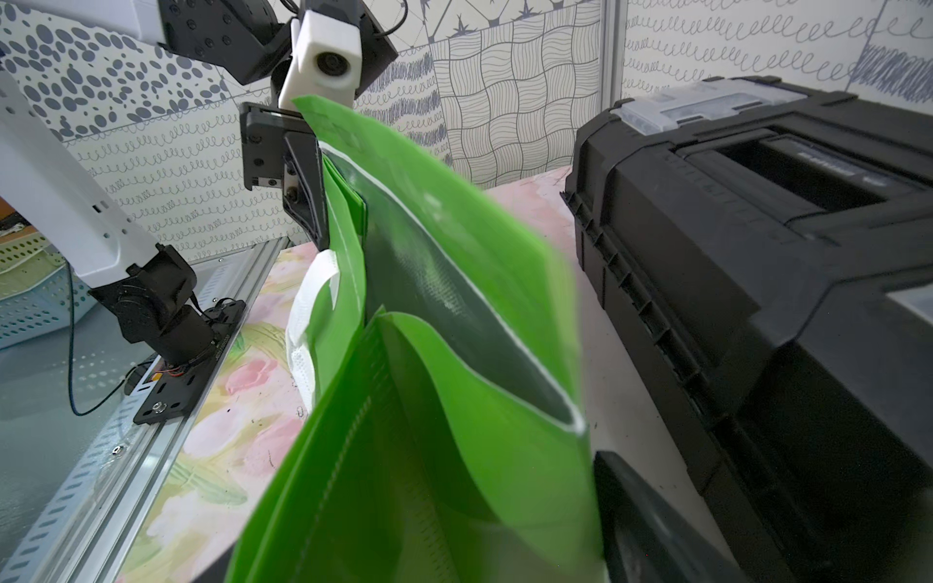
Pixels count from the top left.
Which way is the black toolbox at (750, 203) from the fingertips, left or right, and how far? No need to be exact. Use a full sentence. The TCP must translate sideways to align with the black toolbox at (750, 203), by 0.16 meters right.
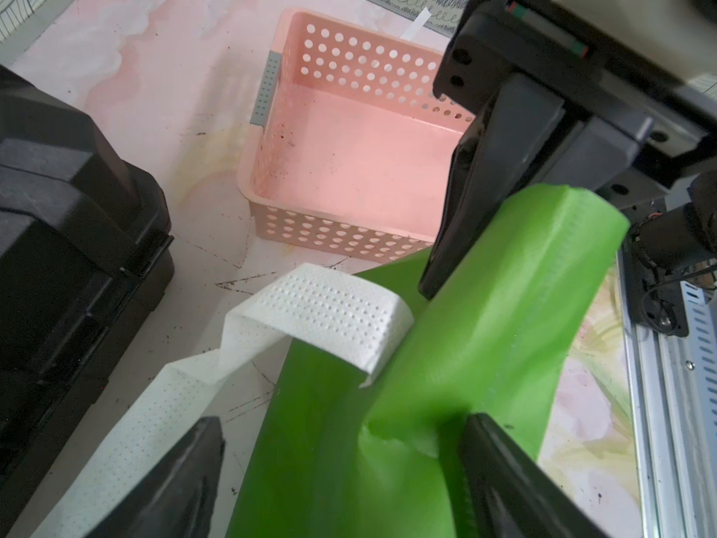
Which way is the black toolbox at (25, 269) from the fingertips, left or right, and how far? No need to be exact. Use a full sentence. The TCP must translate sideways to align with the black toolbox at (25, 269), by 0.13 meters left.
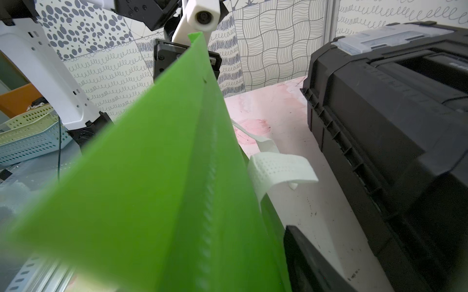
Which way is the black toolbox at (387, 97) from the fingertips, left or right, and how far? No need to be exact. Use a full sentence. The TCP must translate sideways to align with the black toolbox at (387, 97), by 0.16 meters right.
